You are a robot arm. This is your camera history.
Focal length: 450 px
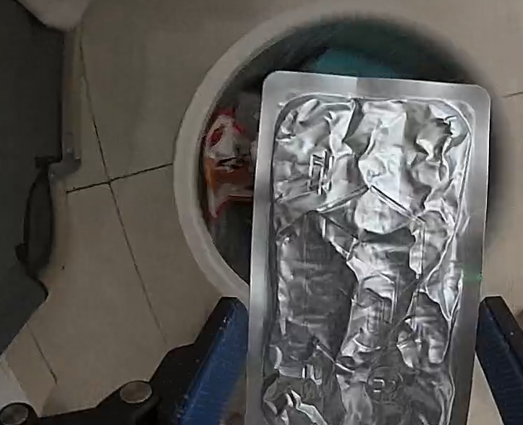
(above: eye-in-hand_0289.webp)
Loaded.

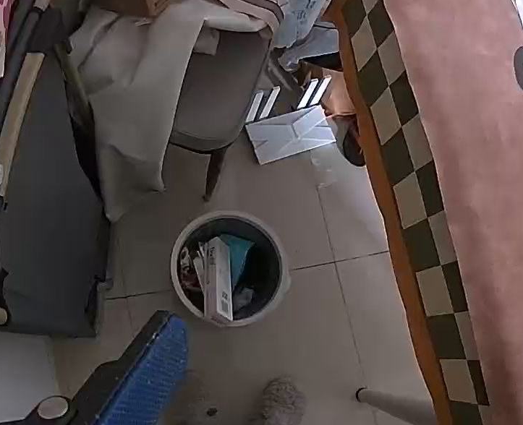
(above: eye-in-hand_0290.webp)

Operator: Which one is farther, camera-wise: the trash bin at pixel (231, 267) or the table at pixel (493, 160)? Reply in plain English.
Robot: Seen from the camera, of the trash bin at pixel (231, 267) and the table at pixel (493, 160) the further one is the trash bin.
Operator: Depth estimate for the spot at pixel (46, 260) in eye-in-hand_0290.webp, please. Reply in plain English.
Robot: The spot at pixel (46, 260) in eye-in-hand_0290.webp sits 65.9 centimetres from the camera.
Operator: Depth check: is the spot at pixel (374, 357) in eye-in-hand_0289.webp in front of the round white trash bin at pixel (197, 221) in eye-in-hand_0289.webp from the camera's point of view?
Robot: Yes.
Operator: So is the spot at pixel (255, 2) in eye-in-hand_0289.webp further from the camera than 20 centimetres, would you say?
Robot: Yes.
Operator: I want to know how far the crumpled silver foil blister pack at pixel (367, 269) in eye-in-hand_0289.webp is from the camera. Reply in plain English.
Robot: The estimated depth of the crumpled silver foil blister pack at pixel (367, 269) in eye-in-hand_0289.webp from the camera is 13.1 centimetres.
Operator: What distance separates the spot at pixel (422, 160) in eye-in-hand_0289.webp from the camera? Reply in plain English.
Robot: The spot at pixel (422, 160) in eye-in-hand_0289.webp is at a depth of 12.8 centimetres.
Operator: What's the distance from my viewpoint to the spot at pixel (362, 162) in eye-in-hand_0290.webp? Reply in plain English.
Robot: Looking through the camera, the spot at pixel (362, 162) in eye-in-hand_0290.webp is about 134.7 centimetres away.
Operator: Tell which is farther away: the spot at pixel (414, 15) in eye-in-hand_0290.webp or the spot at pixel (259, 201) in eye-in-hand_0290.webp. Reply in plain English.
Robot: Looking at the spot at pixel (414, 15) in eye-in-hand_0290.webp and the spot at pixel (259, 201) in eye-in-hand_0290.webp, the one further back is the spot at pixel (259, 201) in eye-in-hand_0290.webp.
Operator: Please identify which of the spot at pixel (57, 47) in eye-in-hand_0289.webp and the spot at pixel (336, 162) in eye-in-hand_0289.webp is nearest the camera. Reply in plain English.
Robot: Between the spot at pixel (57, 47) in eye-in-hand_0289.webp and the spot at pixel (336, 162) in eye-in-hand_0289.webp, the one more in the foreground is the spot at pixel (336, 162) in eye-in-hand_0289.webp.
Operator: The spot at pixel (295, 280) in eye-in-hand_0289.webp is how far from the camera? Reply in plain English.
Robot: Seen from the camera, the spot at pixel (295, 280) in eye-in-hand_0289.webp lies at a depth of 13.8 centimetres.
